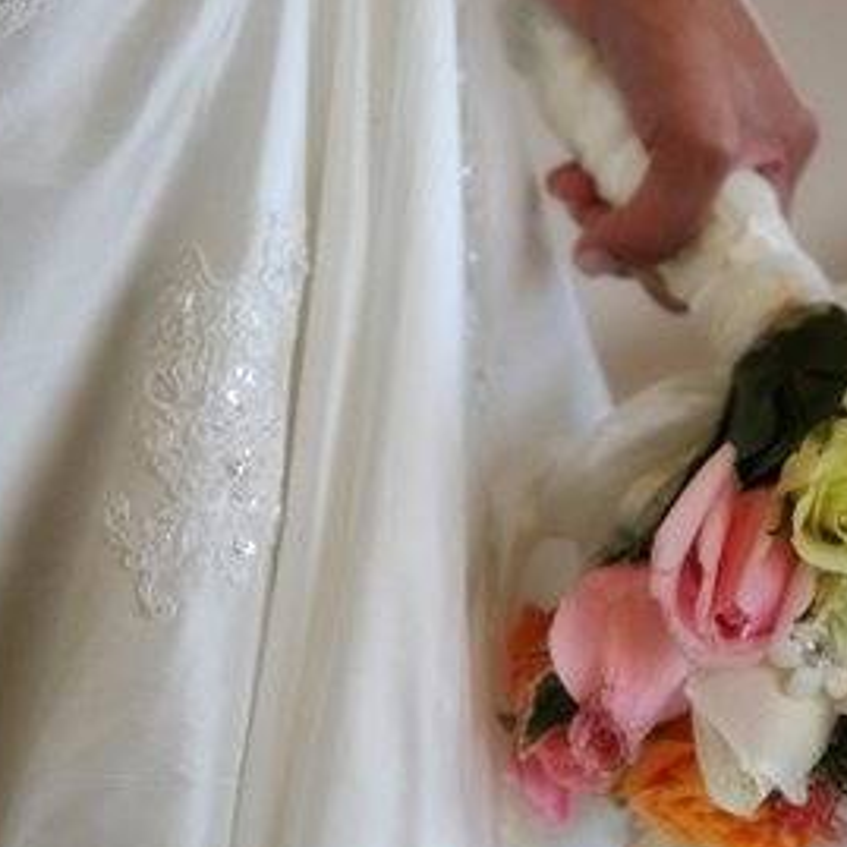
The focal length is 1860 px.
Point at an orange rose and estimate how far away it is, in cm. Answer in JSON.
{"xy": [710, 823], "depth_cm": 51.5}
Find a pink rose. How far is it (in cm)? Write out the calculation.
Location: (725, 568)
Endpoints: (713, 454), (738, 662)
Size in pixels = √((738 − 713)² + (662 − 454)²) = 209 px
Actual size ≈ 5.4 cm
Distance = focal length × actual size / size in pixels = 1860 × 5.4 / 209 = 48.1 cm
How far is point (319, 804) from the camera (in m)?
0.50
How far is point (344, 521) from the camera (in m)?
0.53
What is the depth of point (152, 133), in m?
0.52
